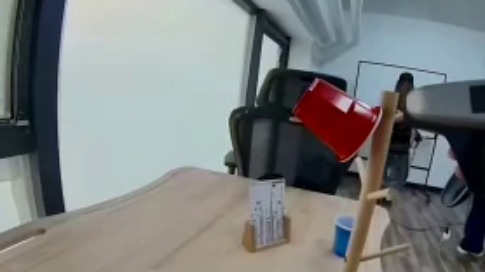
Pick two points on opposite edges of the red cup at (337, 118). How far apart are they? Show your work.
Physical size ~ 7.9 cm
Endpoints: (303, 93), (364, 139)
Apparent size = sqrt((364 - 303)**2 + (139 - 93)**2) = 76 px
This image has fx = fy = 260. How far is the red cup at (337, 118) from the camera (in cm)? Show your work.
Distance from the camera = focal length * physical size / apparent size = 260 * 7.9 / 76 = 27.0 cm
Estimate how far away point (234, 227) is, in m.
0.620
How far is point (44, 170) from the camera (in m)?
0.651
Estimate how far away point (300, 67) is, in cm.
295.2
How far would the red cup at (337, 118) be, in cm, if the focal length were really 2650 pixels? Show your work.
Distance from the camera = focal length * physical size / apparent size = 2650 * 7.9 / 76 = 275.5 cm
